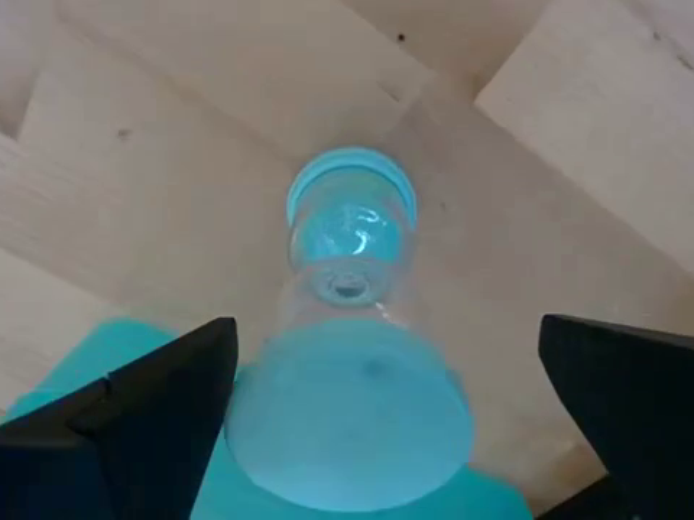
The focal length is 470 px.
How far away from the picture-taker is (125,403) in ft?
0.216

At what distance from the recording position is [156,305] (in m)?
0.189

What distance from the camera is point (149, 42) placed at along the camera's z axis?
0.137m

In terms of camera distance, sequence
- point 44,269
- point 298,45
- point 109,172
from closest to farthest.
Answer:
1. point 298,45
2. point 109,172
3. point 44,269

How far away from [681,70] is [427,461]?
0.139 metres

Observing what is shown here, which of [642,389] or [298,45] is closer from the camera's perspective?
[642,389]

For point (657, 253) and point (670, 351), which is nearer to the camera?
point (670, 351)

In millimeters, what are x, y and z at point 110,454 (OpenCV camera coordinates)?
(-31, 25, 61)

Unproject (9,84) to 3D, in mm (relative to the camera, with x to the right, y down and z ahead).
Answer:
(-104, -54, 144)

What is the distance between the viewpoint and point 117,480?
62mm

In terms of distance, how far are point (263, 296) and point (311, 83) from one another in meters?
0.084

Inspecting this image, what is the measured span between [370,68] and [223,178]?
61 mm

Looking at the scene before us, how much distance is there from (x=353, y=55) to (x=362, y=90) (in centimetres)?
1.0

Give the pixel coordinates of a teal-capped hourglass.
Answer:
(353, 312)

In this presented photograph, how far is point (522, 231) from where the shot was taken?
0.554 ft

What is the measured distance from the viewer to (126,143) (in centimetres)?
15.3

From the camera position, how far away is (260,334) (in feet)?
0.644

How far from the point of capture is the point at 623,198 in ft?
0.530
